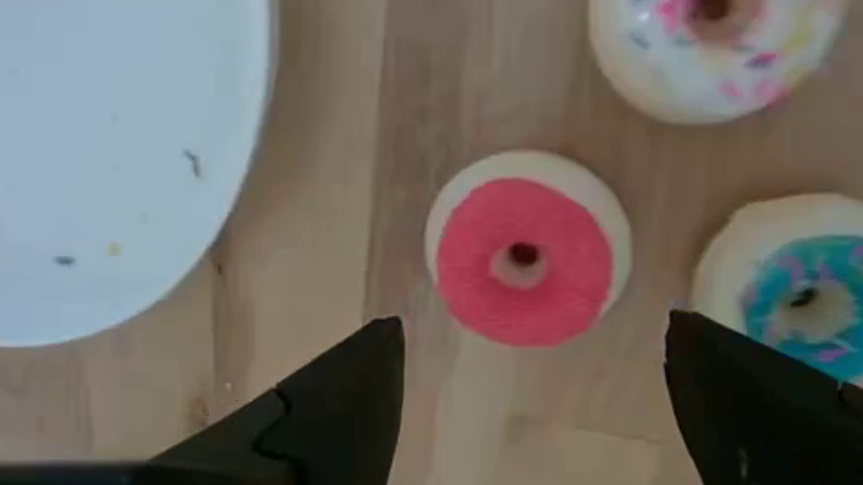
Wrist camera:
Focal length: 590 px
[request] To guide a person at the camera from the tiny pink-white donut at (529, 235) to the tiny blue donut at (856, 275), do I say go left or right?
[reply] right
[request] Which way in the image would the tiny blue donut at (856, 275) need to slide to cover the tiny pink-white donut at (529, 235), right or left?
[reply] left
